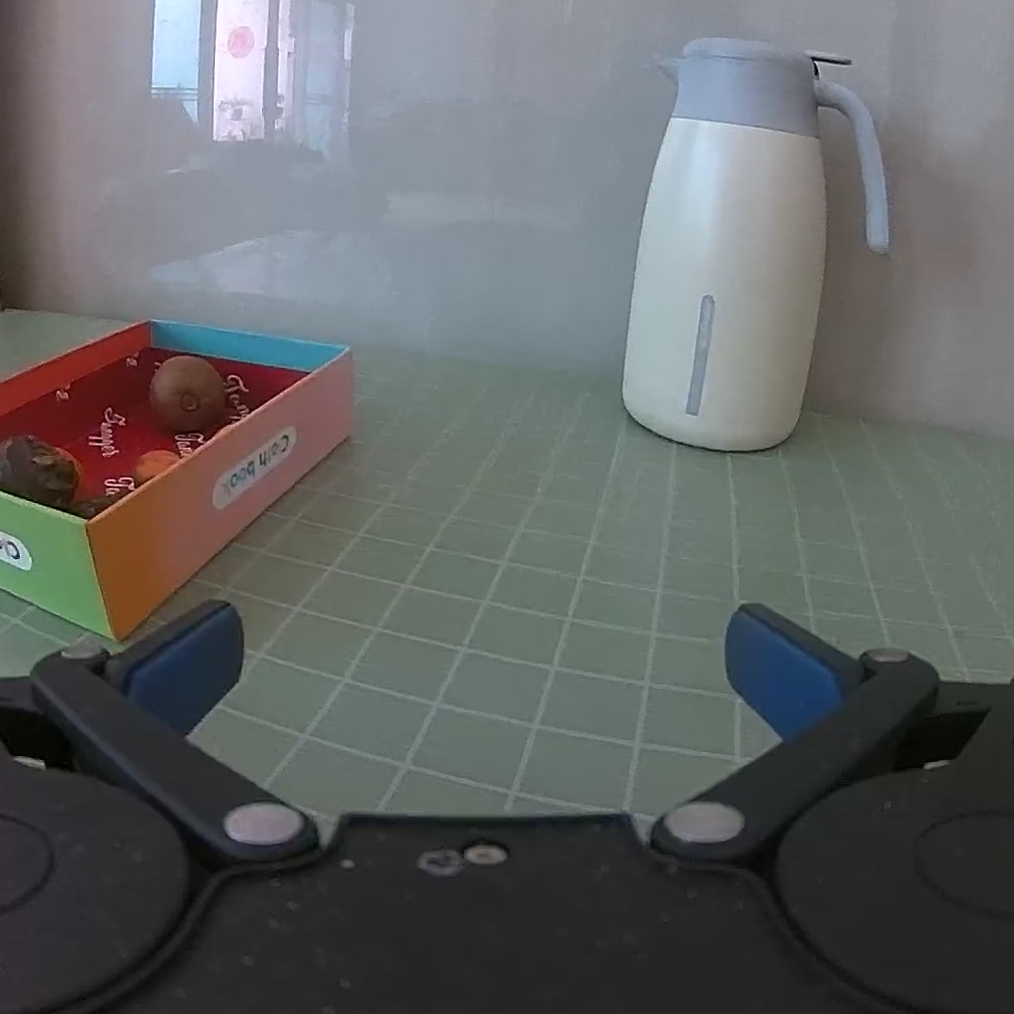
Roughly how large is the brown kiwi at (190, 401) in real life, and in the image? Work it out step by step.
True size ≈ 5.0 cm
Edges: (190, 355), (190, 435)
Size in the image = 435 − 355 = 80 px
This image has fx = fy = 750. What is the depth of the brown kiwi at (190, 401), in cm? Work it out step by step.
Distance from the camera = focal length × true size ÷ size in the image = 750 × 5.0 ÷ 80 = 46.9 cm
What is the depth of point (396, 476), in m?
0.422
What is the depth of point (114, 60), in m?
0.626
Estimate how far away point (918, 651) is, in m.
0.286
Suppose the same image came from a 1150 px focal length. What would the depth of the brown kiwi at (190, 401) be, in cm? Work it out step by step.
Distance from the camera = focal length × true size ÷ size in the image = 1150 × 5.0 ÷ 80 = 71.9 cm
